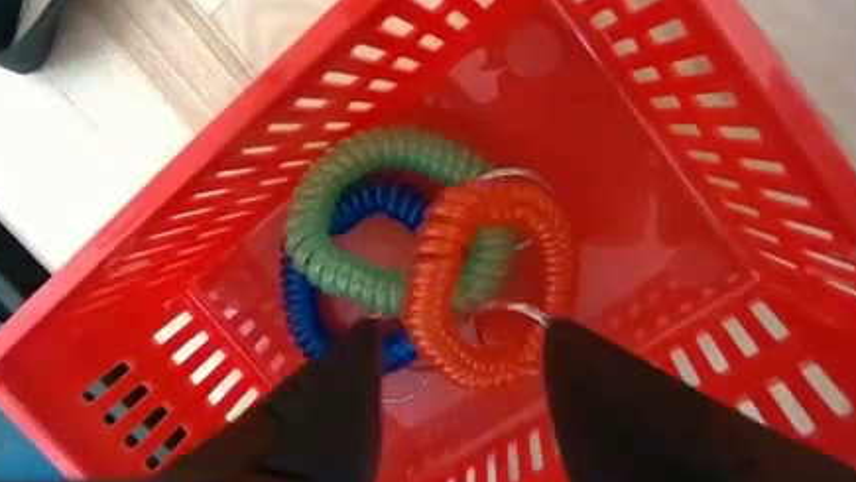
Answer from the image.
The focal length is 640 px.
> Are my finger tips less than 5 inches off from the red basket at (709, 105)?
Yes
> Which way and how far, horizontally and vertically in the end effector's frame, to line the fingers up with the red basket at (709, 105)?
1.6 inches to the right, 1.5 inches up
